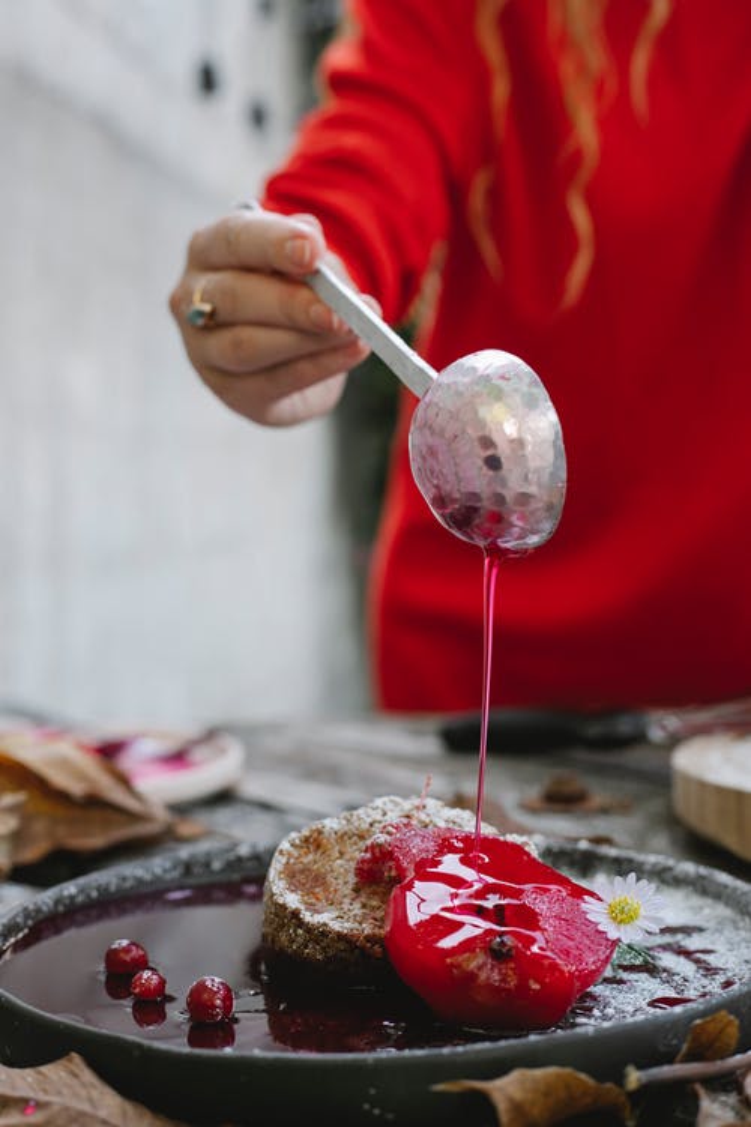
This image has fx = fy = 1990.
1. Which is farther out, the small saucer or the cake slice? Tell me briefly.
Looks like the small saucer.
2. Let me know whether the metal spoon exceeds 0.03 m in width. Yes or no?
Yes.
3. What is the maximum extent of the dessert at pixel (436, 912)? Tell me briefly.
Looks like 0.121 m.
4. What depth does the camera see the metal spoon at? Tell me briefly.
Close to 0.760 m.
